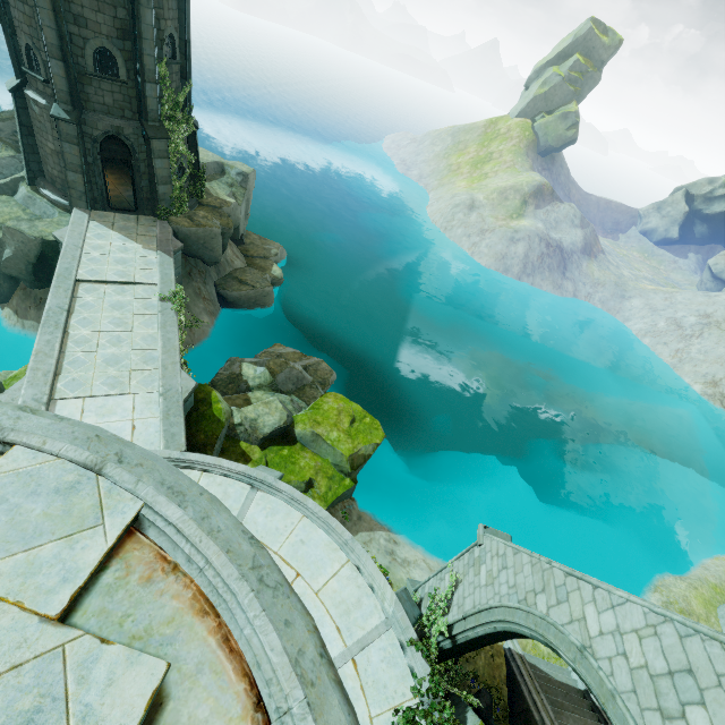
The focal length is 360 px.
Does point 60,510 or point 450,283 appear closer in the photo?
point 60,510

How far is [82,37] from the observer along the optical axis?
14.3 metres

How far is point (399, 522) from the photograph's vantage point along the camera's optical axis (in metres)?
17.0

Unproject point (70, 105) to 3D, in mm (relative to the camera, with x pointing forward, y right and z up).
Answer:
(15375, -12372, 10883)

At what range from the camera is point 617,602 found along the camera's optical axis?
5445mm

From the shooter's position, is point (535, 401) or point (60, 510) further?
point (535, 401)

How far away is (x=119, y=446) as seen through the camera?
2.49m

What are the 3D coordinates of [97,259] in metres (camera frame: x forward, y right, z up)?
(15.60, -11.38, 4.41)

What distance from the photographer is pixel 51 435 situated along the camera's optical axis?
2.41m

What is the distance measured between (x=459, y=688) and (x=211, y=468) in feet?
34.4

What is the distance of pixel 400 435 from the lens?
27688 mm

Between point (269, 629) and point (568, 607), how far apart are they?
651cm

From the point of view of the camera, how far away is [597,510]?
23.0 metres

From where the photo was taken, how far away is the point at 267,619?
205 centimetres

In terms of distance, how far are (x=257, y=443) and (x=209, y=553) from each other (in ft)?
41.2

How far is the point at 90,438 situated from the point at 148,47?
785 inches

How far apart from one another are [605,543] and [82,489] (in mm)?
24710

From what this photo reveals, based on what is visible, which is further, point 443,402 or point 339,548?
point 443,402

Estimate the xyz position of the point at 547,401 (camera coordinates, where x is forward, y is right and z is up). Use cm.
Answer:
(3462, 1769, -373)

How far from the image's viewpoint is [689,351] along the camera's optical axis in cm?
3766

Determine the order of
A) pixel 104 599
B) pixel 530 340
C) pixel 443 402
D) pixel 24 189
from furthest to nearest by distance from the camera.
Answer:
pixel 530 340, pixel 443 402, pixel 24 189, pixel 104 599

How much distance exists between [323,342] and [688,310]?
40.2 metres

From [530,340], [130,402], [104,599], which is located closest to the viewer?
[104,599]
